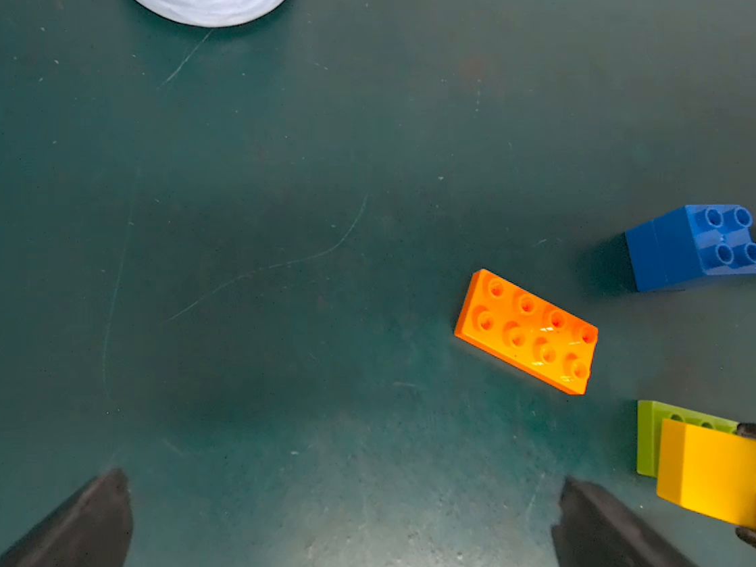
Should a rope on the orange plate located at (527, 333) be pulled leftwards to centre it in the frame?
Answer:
yes
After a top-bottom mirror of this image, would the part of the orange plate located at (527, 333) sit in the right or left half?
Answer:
right
